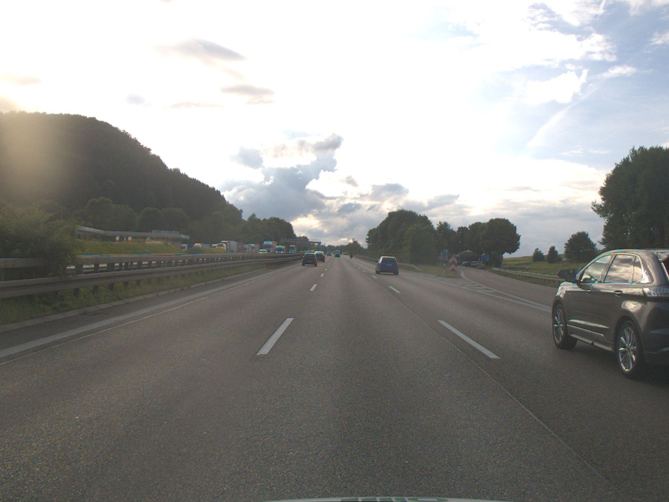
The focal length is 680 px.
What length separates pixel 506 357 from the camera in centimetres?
1034

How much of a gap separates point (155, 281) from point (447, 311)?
460 inches

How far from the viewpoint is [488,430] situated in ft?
19.5

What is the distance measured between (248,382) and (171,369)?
1360 millimetres

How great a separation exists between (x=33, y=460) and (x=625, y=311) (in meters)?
7.29

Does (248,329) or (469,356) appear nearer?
(469,356)

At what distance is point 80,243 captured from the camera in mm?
15867

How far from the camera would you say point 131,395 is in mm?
7423

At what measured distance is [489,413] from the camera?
6556 mm

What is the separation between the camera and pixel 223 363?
9.48 metres

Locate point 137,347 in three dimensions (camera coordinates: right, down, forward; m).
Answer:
(-3.14, 1.48, 10.92)

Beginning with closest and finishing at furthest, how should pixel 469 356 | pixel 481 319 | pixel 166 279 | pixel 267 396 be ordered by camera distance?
pixel 267 396, pixel 469 356, pixel 481 319, pixel 166 279

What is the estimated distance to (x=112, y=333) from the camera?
1265cm

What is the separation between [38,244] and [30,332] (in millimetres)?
3037

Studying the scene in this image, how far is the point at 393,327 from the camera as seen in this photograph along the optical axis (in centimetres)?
1431

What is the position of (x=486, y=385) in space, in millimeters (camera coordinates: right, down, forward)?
(1791, 1514, 7889)

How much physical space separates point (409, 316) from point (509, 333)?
144 inches

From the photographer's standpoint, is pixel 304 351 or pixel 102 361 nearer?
pixel 102 361

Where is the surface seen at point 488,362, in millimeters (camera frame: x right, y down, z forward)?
(2238, 1545, 9772)

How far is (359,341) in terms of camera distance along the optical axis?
11.9 meters

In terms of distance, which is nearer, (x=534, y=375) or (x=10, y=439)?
(x=10, y=439)

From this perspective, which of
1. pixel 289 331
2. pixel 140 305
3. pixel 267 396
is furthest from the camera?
pixel 140 305

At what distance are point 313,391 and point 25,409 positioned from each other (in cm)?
290
